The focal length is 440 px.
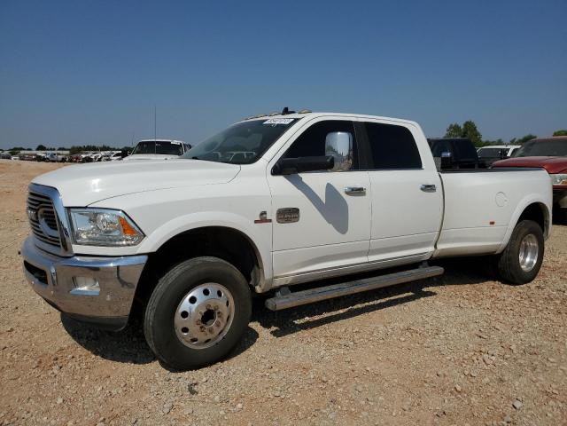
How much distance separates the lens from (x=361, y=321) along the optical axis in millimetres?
4203

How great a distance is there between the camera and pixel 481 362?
11.3ft

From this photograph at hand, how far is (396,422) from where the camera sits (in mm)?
2693

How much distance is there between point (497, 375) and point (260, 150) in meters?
2.51

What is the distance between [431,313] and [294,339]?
1.52 metres

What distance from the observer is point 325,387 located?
3066 mm

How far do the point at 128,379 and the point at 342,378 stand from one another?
1.53 m

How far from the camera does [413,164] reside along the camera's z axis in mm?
4551

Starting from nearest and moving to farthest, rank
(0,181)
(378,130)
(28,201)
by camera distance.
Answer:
(28,201), (378,130), (0,181)

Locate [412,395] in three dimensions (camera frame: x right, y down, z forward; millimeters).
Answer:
(871, 1231, 2980)

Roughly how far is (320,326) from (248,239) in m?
1.25

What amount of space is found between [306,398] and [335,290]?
111 centimetres

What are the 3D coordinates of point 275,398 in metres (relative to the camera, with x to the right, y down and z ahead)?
(-0.06, 1.23, 2.94)

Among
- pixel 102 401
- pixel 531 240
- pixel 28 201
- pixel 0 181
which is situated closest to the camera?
pixel 102 401

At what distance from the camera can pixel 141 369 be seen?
10.7 feet

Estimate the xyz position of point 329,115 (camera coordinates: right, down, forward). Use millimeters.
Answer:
(421, -895, 4066)

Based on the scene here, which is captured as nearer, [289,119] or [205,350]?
[205,350]

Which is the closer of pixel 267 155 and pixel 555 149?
pixel 267 155

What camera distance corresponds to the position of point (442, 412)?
280 centimetres

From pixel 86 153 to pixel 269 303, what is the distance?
6189cm

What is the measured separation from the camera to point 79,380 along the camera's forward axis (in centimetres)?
311

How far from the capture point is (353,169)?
405 cm

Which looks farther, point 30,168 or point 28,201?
point 30,168
